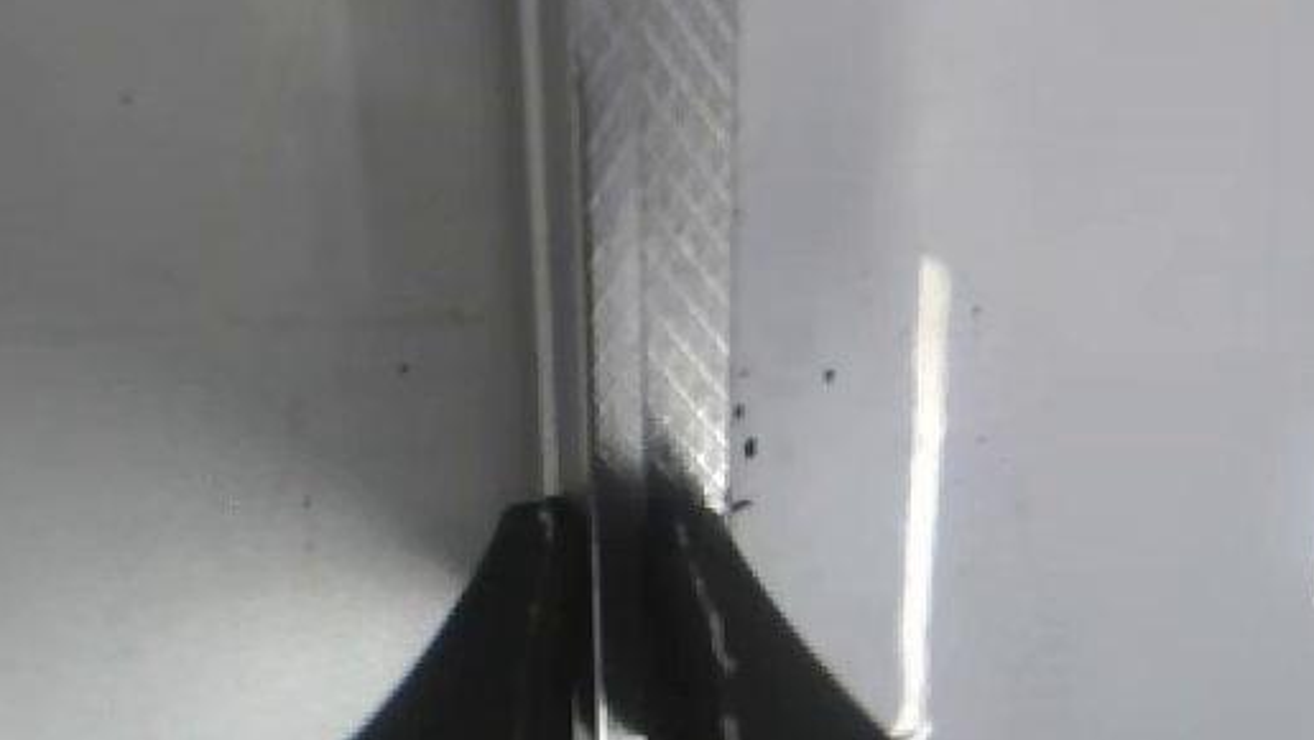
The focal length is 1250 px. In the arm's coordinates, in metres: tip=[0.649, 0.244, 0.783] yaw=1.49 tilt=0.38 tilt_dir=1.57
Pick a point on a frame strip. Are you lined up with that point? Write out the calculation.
Frame strip: pixel (654, 82)
Where the gripper would land: (561, 558)
Offset right in the image: about 0.006 m
Offset up in the image: about 0.050 m
Image right, in the arm's axes = (cos(yaw), sin(yaw)) = (cos(1.49), sin(1.49)) = (0.081, 0.997)
Image up, in the arm's axes = (-sin(yaw), cos(yaw)) = (-0.997, 0.081)
Move = offset right * image right + offset up * image up = 0.006 * (0.081, 0.997) + 0.050 * (-0.997, 0.081) = (-0.049, 0.010) m
New position = tip + move = (0.649, 0.244) + (-0.049, 0.010) = (0.600, 0.254) m
Distance to move = sqrt((-0.049)^2 + 0.010^2) = 0.050 m
Lined up (within 0.02 m)? 0.050 >= 0.02, so no
